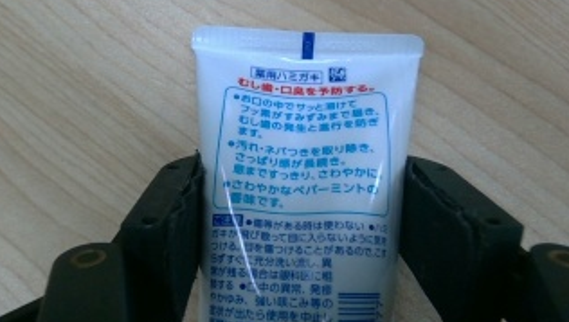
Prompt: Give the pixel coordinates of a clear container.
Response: I don't see any clear container in this image.

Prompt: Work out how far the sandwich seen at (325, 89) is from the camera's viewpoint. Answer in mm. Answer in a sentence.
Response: I don't see a sandwich.

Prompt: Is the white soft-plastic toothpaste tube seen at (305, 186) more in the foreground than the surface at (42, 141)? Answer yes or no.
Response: Yes

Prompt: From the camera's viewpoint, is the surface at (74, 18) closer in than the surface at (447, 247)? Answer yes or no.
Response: No

